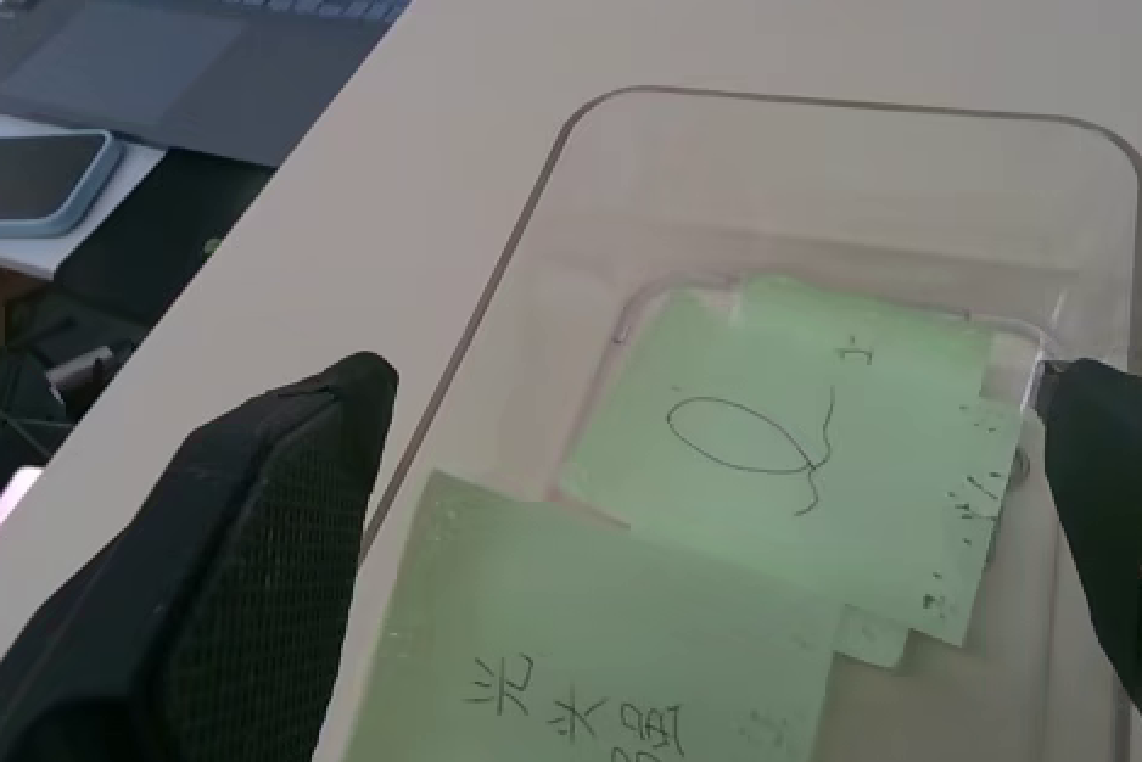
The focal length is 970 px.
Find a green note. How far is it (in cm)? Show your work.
Position in the image: (580, 699)
Endpoints: (382, 642), (812, 751)
Span in the image = √((812 - 382)² + (751 - 642)²) = 444 px
Actual span ≈ 7.3 cm
Depth = focal length · actual span / span in the image = 970 · 7.3 / 444 = 15.9 cm
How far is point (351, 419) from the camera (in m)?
0.091
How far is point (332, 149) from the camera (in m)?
0.268
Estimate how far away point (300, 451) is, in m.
0.077
